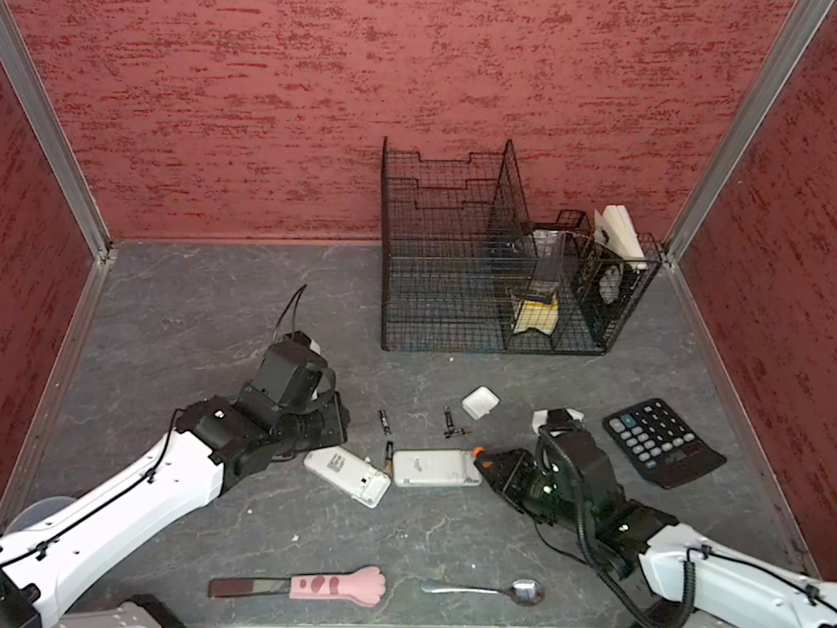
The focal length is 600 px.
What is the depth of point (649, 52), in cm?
95.7
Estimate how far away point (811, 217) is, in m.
0.91
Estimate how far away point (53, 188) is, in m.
1.10
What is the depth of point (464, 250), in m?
1.24
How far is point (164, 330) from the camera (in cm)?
109.6
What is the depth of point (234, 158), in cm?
111.4
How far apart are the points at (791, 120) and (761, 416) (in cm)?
48.6
